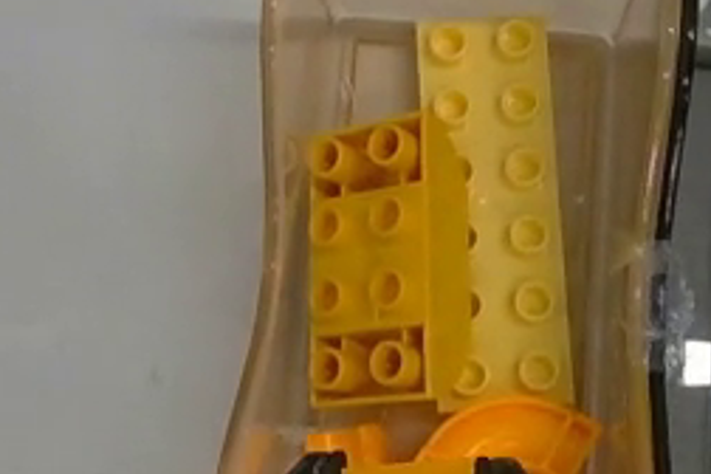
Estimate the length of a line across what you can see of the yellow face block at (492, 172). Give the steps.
Physical size ≈ 9.0 cm
Edges: (483, 20), (505, 392)
Apparent size = √((505 - 483)² + (392 - 20)²) = 373 px
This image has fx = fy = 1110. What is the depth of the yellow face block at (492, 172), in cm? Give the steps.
Depth = focal length · physical size / apparent size = 1110 · 9.0 / 373 = 26.8 cm
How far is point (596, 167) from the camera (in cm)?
26.9
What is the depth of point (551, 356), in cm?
25.2
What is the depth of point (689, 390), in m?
0.266
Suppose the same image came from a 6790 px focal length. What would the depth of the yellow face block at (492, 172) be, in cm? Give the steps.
Depth = focal length · physical size / apparent size = 6790 · 9.0 / 373 = 163.8 cm
